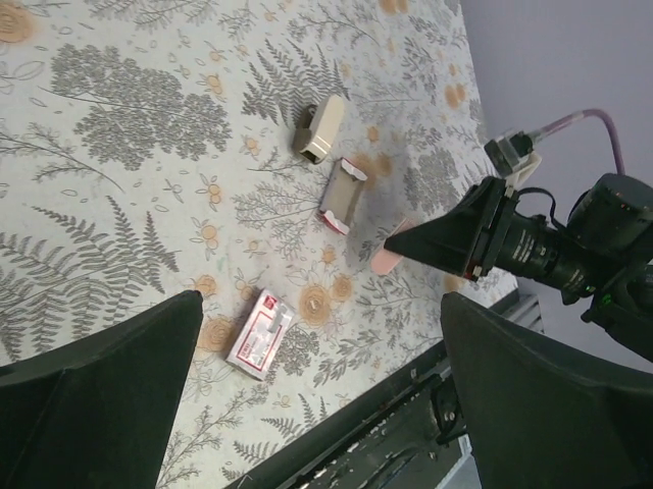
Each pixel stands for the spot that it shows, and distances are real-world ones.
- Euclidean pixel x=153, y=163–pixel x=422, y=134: 38.9 cm
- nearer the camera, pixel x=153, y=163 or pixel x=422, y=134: pixel x=153, y=163
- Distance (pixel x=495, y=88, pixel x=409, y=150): 34.6 cm
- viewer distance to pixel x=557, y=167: 70.7 cm
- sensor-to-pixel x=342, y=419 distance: 40.1 cm
